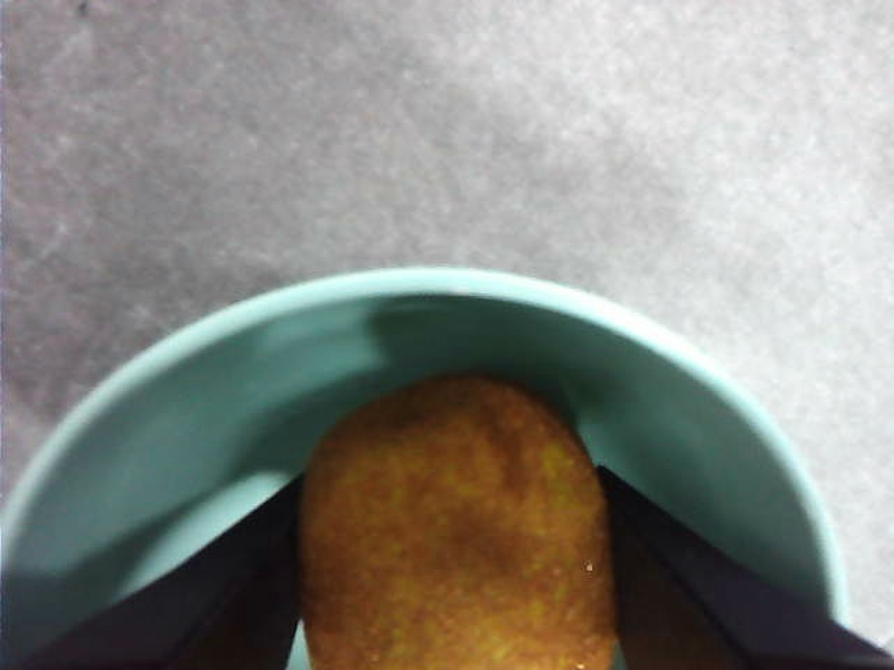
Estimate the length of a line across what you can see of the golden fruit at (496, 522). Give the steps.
True size ≈ 4.8 cm
Edges: (299, 522), (606, 522)
Apparent size = 606 − 299 = 307 px
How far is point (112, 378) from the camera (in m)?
0.082
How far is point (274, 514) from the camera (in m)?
0.103
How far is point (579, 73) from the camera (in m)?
0.126
